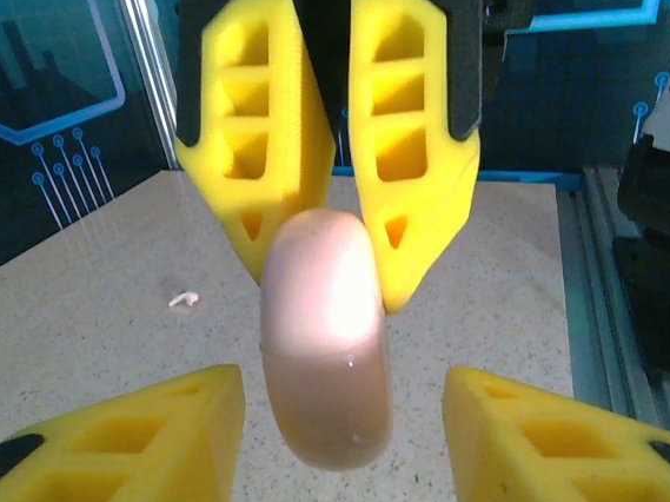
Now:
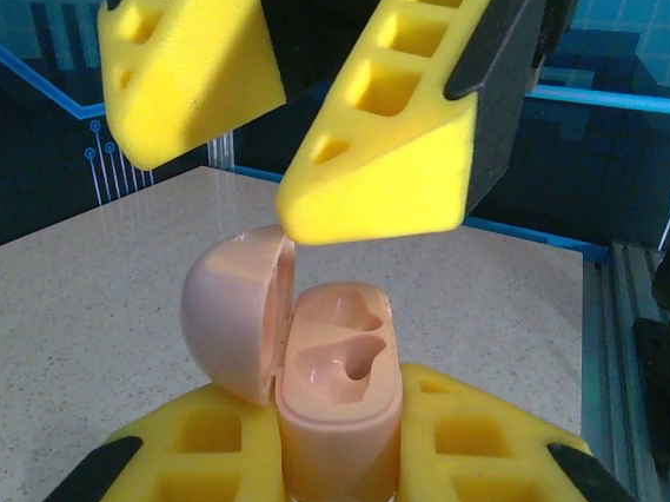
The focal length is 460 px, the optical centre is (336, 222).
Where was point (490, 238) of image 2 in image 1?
hidden
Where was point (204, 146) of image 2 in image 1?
[159, 150]
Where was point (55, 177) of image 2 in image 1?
[6, 209]
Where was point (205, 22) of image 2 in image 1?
moved
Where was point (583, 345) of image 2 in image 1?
[565, 275]
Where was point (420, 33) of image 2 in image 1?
moved
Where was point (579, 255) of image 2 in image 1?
[552, 186]
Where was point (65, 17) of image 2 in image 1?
out of view
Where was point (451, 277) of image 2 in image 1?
hidden
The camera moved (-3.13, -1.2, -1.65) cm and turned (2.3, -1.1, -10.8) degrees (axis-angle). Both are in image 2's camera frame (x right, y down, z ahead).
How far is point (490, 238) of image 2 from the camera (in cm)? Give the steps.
Same point in image 1: hidden, so can't triangulate
Depth by eye ≈ 68.2 cm
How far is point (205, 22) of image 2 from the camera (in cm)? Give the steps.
Same point in image 1: it moved, so can't triangulate
Depth by eye ≈ 10.8 cm
